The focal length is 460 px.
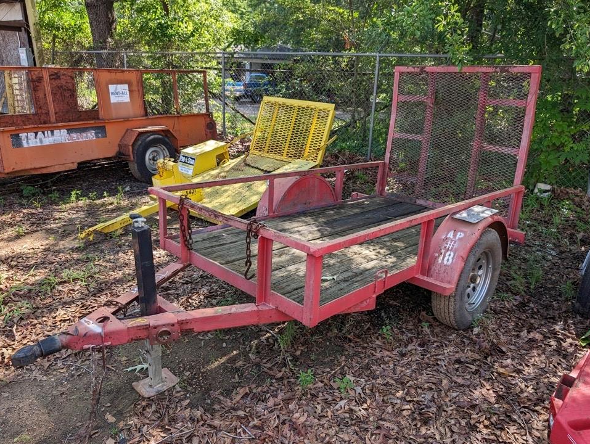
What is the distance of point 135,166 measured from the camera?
782 centimetres

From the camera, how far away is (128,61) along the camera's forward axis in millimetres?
11801

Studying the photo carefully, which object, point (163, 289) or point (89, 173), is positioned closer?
point (163, 289)

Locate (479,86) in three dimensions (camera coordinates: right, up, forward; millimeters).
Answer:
(1877, 1381, 4713)

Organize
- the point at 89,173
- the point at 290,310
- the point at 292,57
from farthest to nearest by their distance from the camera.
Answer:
1. the point at 292,57
2. the point at 89,173
3. the point at 290,310

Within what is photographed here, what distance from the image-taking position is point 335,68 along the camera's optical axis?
928 cm

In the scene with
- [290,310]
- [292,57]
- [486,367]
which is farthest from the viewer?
[292,57]

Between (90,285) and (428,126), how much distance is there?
3811 millimetres

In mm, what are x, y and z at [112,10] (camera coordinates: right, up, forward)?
(-4492, 5197, 11287)

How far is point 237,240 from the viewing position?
4.00 m

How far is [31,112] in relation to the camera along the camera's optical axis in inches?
302

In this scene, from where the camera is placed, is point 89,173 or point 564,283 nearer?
point 564,283

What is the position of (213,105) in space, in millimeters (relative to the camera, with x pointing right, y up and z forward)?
(-2171, 3077, 12199)

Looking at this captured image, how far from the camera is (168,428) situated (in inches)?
109

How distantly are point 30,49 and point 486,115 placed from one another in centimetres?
1053

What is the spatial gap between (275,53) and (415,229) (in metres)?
5.72

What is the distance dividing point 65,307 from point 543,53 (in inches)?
253

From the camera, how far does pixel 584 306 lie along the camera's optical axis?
13.1 feet

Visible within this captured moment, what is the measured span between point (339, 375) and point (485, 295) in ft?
5.22

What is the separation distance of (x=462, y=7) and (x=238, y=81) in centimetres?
607

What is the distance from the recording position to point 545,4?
18.1ft

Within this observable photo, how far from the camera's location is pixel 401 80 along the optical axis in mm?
5210

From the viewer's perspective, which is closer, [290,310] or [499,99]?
[290,310]
